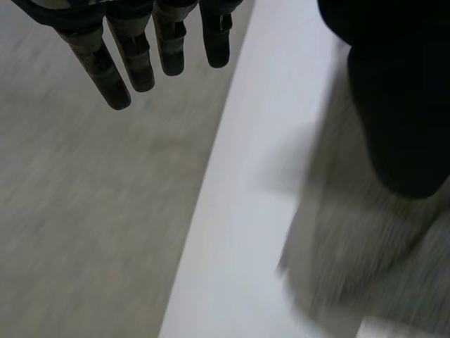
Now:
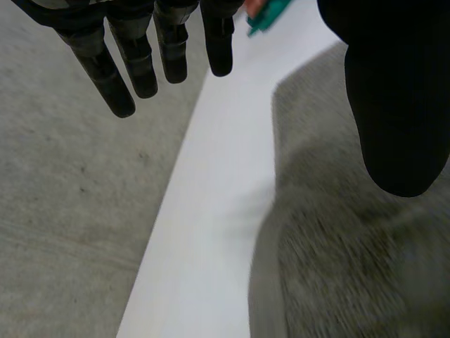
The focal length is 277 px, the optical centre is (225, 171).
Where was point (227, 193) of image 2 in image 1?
[284, 94]
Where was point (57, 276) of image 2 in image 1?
[136, 178]
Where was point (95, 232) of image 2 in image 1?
[164, 141]
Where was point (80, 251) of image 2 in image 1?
[152, 157]
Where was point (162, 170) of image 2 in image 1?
[222, 79]
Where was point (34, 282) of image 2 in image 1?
[119, 182]
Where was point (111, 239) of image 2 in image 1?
[178, 148]
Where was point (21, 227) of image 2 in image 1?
[102, 137]
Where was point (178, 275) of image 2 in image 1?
[237, 177]
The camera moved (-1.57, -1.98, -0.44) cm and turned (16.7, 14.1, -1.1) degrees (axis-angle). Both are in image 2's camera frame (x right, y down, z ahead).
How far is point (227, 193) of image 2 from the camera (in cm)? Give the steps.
Match in image 1: (284, 94)
Lens distortion: small
With the camera's turn undone = (284, 94) rotated by (-16.7, -14.1, 1.1) degrees = (214, 178)
Shift in y = 178 - 193 = -15 px
Pixels from centre = 178 - 171 = 7 px
Depth = (focal length * move down - pixels from centre * move ahead) / shift = (277 * (-1.98) - 7 * (-0.44)) / (-15) = (-548.46 - (-3.08)) / (-15) = -545.38 / (-15) = 36.4 cm
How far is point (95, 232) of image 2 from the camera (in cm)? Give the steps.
Match in image 1: (164, 141)
Lens distortion: small
With the camera's turn undone = (164, 141) rotated by (-16.7, -14.1, 1.1) degrees = (85, 222)
Shift in x = 85 - 95 = -10 px
Pixels from centre = 85 - 225 = -140 px
Depth = (focal length * move right - pixels from centre * move ahead) / shift = (277 * (-1.57) - (-140) * (-0.44)) / (-10) = (-434.89 - 61.6) / (-10) = -496.49 / (-10) = 49.6 cm
